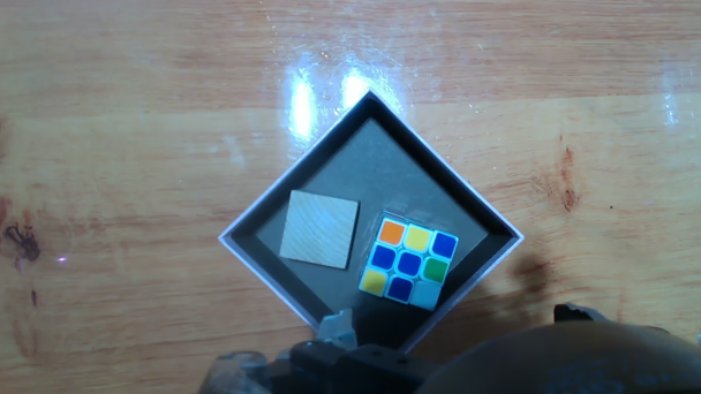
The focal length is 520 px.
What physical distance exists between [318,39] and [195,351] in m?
0.275

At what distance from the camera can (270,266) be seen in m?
0.380

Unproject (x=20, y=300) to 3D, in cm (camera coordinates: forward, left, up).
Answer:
(43.5, 27.1, -8.5)

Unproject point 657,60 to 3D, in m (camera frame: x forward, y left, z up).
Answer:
(0.420, -0.249, 0.111)

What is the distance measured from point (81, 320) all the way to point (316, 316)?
0.675 feet

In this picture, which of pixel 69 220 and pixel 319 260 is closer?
pixel 319 260

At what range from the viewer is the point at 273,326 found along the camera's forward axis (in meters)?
0.431

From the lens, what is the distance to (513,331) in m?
0.426

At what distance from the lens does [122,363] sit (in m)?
0.434

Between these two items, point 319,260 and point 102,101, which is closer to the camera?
point 319,260

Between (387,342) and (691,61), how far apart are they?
0.335m

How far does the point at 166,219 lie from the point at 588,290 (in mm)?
350

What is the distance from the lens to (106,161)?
1.412ft

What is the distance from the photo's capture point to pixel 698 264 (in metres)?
0.423

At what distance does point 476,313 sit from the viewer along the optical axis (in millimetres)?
427

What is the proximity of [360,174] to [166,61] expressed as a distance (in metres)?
0.181

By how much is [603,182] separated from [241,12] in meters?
0.325

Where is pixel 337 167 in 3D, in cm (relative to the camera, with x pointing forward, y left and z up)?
(42.3, 1.1, 2.4)

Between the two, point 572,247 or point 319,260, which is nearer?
point 319,260

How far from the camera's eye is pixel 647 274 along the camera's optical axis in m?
0.424

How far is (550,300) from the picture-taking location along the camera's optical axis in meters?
0.426
